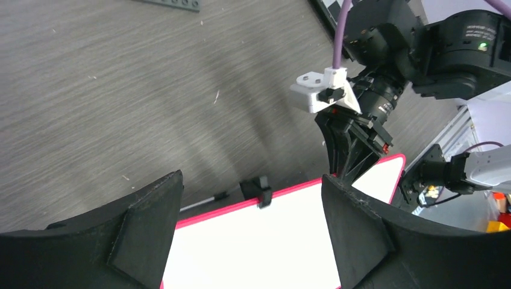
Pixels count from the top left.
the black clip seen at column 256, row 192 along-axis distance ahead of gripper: 8cm
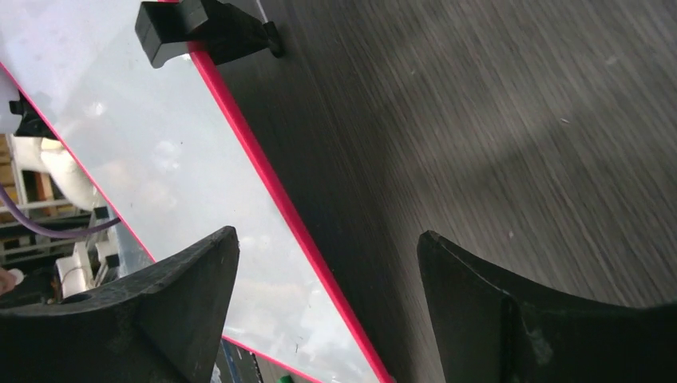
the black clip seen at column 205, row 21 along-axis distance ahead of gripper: 3cm
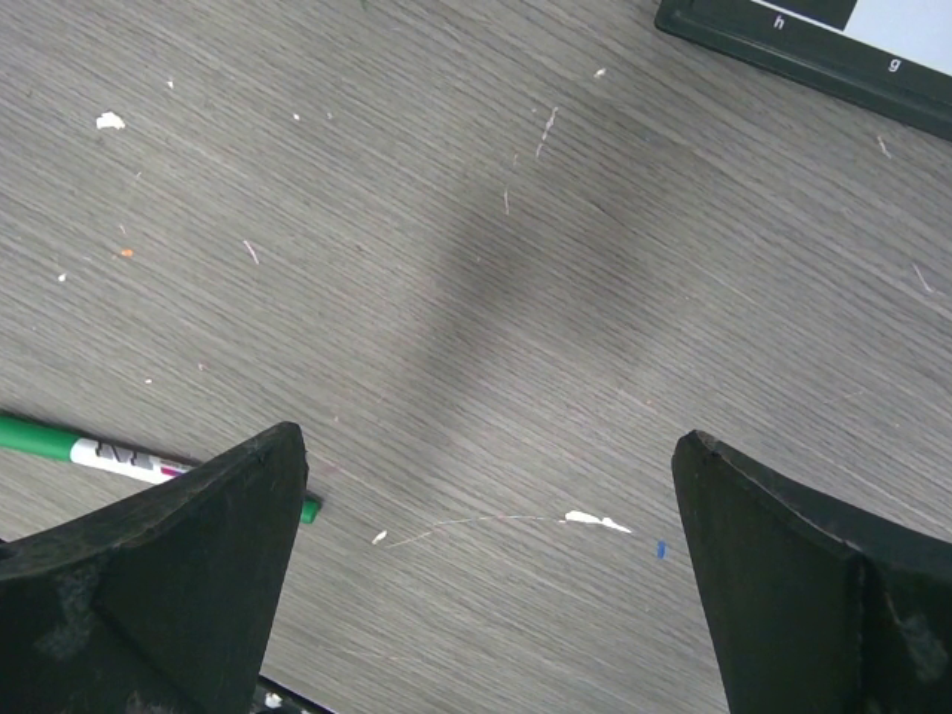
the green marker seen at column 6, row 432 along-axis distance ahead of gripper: 6cm
